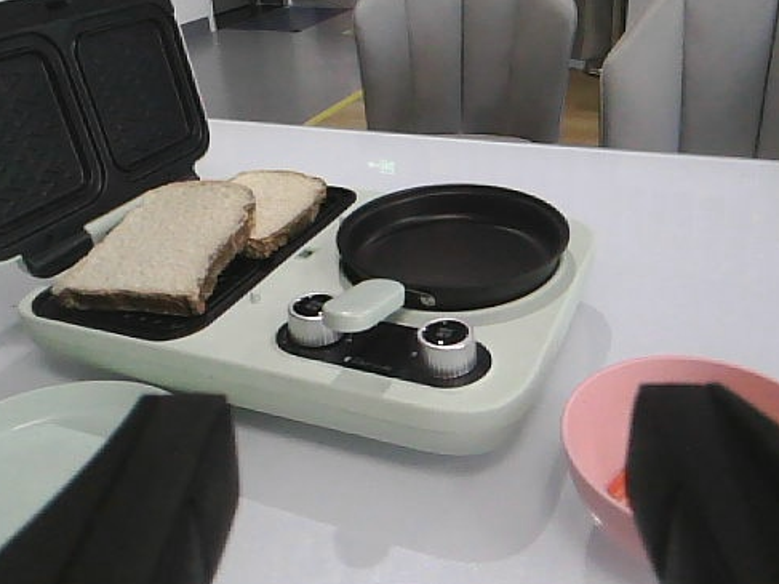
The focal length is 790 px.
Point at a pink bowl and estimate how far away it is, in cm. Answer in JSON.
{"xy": [597, 416], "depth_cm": 41.9}
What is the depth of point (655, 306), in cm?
60.0
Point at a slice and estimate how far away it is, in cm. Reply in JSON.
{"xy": [159, 264], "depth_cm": 52.9}
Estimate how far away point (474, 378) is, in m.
0.428
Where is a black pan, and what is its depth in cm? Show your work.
Location: (466, 245)
Edge pixels: (338, 247), (565, 247)
Size in the image = 565 - 338 = 227 px
Physical size ≈ 15.6 cm
Distance = focal length * physical size / size in the image = 790 * 15.6 / 227 = 54.3 cm
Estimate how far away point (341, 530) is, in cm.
41.7
